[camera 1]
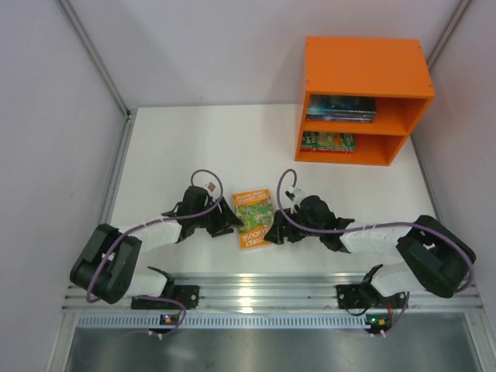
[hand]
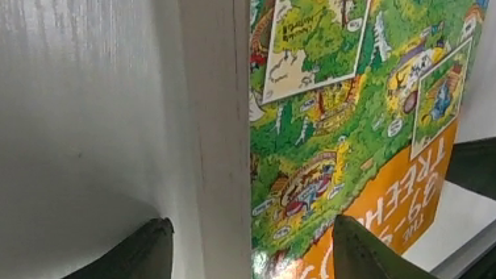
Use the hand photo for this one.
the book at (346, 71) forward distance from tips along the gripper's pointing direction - 3 cm
